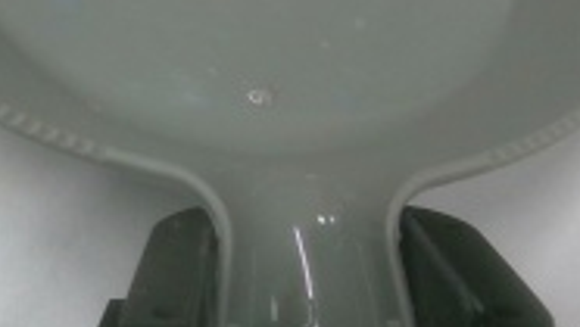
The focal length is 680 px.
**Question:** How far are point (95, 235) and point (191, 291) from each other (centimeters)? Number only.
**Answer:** 5.6

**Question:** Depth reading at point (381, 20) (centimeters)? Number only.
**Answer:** 15.1

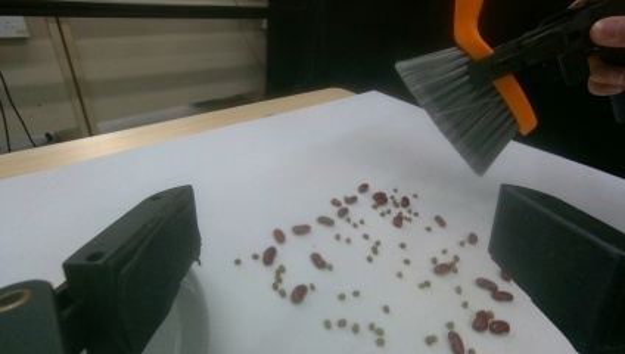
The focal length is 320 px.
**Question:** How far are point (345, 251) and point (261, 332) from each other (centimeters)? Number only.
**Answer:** 9.8

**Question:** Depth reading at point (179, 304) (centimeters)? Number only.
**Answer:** 20.8

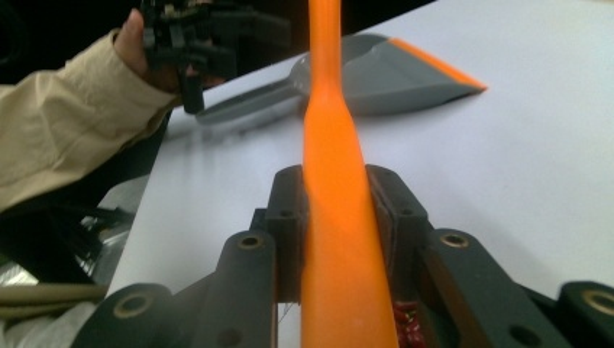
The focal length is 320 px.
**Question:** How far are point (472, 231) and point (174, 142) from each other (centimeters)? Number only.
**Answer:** 33.7

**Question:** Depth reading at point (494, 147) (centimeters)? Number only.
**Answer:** 20.9

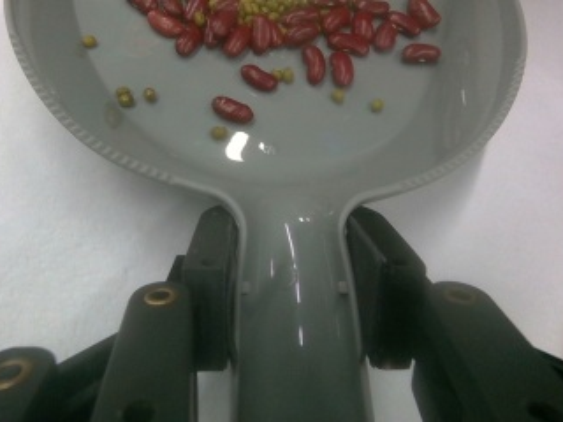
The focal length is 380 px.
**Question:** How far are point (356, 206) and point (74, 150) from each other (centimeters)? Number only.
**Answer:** 10.1

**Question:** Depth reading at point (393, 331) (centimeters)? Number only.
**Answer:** 7.8

